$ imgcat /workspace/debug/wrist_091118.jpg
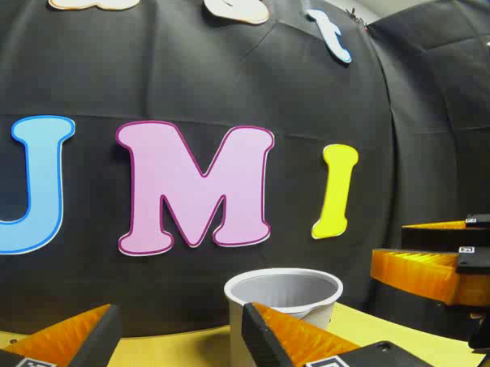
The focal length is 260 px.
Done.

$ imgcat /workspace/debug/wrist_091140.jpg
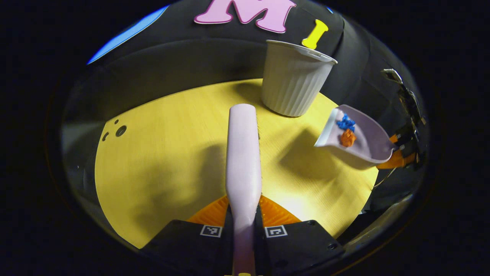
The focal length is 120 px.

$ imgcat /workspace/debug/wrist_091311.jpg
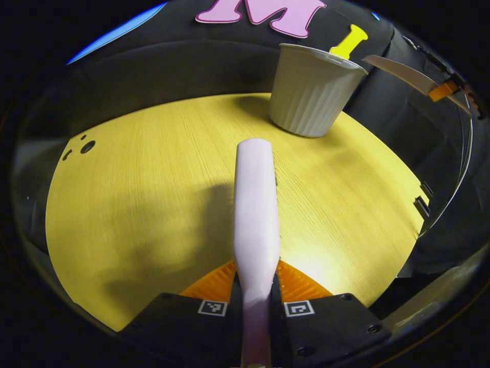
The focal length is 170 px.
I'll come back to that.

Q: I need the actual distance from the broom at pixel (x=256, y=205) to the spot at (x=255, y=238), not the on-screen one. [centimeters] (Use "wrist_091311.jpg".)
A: 3
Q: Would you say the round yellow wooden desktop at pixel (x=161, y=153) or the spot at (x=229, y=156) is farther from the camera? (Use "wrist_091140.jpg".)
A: round yellow wooden desktop at pixel (x=161, y=153)
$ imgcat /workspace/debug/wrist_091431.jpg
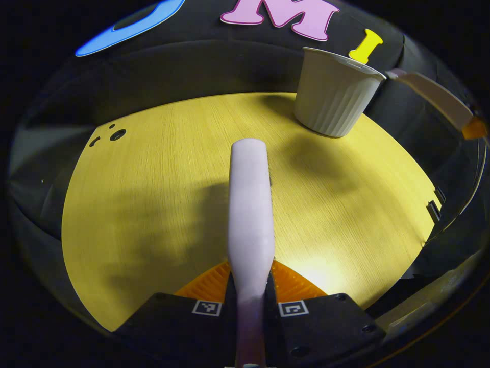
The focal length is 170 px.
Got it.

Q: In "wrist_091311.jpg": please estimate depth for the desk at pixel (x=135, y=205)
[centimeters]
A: 19
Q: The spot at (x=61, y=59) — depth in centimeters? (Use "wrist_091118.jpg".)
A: 39
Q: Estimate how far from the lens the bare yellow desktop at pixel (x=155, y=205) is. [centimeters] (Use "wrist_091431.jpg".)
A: 22
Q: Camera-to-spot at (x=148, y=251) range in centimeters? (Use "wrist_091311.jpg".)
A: 16
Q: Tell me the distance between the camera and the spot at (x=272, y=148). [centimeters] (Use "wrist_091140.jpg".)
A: 26
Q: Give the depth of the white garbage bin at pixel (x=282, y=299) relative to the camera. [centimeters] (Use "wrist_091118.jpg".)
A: 52
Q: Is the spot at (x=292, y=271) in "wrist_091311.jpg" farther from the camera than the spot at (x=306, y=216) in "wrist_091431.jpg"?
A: No
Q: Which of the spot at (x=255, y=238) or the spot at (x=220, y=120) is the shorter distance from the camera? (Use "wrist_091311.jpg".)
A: spot at (x=255, y=238)
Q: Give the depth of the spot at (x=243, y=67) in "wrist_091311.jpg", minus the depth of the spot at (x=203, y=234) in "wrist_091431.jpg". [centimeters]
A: 10
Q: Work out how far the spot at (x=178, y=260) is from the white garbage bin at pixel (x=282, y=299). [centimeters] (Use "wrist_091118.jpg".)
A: 25
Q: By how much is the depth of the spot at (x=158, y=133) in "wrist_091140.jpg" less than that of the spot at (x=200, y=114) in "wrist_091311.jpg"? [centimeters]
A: 8
